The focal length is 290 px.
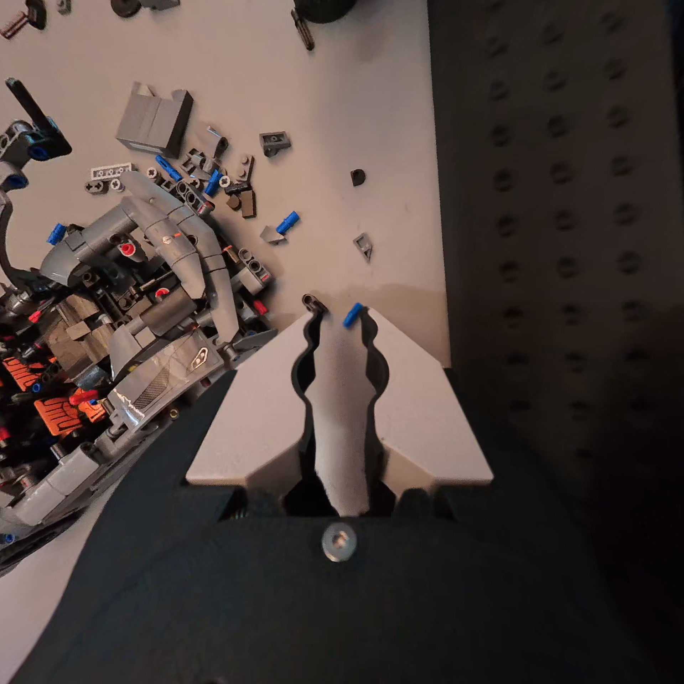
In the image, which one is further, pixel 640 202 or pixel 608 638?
pixel 640 202

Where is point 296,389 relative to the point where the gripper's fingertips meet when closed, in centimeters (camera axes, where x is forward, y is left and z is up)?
(-6.5, 1.4, -3.0)

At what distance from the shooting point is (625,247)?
0.125m

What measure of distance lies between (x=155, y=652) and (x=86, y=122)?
0.300 meters

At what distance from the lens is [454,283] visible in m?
0.149

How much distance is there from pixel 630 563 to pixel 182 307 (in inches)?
9.07

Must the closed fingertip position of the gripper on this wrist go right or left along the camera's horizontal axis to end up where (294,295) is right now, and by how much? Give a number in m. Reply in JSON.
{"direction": "left", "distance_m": 0.029}

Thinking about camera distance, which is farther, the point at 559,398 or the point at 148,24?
the point at 148,24

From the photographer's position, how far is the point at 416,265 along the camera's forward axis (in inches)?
6.35

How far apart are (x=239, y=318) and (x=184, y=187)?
80 mm

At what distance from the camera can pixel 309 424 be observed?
0.076m

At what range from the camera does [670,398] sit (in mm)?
122

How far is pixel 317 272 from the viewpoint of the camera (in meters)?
0.172

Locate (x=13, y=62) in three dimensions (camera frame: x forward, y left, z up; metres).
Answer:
(0.215, 0.246, 0.209)

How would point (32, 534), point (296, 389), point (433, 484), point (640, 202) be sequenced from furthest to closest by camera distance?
point (32, 534) > point (640, 202) > point (296, 389) > point (433, 484)

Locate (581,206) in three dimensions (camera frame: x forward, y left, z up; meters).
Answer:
(0.128, -0.107, 0.061)

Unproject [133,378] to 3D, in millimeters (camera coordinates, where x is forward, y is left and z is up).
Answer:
(140, 102, -18)

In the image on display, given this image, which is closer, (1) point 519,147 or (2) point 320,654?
(2) point 320,654

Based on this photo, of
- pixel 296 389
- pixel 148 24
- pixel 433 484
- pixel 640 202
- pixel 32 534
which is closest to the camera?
pixel 433 484

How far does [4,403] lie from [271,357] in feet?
0.562

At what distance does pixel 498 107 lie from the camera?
136 mm

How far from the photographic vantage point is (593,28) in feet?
0.419

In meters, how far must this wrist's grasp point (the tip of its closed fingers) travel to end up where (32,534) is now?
0.229

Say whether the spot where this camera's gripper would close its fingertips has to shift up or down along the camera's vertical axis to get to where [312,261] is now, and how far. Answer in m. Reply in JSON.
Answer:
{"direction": "up", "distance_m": 0.033}

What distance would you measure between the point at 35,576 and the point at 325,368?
0.263 m

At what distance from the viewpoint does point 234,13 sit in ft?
0.598

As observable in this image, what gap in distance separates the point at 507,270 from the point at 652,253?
5.7 cm
